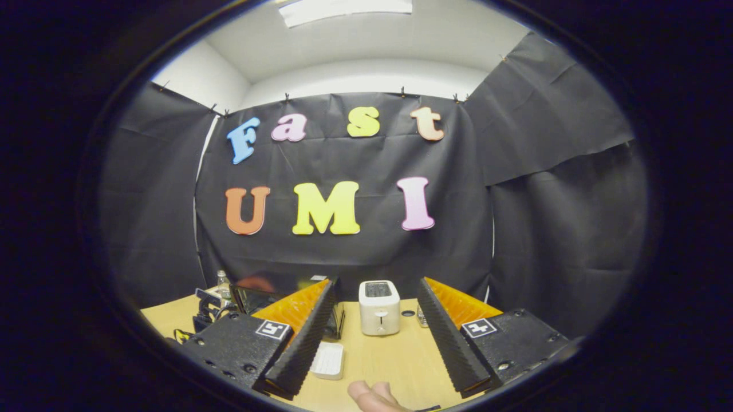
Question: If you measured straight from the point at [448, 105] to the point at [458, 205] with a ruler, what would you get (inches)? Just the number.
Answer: 32.1

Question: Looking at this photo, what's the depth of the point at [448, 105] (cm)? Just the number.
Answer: 100.0

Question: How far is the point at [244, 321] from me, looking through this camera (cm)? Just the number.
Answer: 5.9

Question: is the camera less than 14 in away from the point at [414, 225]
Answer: Nope.

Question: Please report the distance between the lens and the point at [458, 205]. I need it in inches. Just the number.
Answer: 35.5

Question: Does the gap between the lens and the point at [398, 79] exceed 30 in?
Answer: Yep.

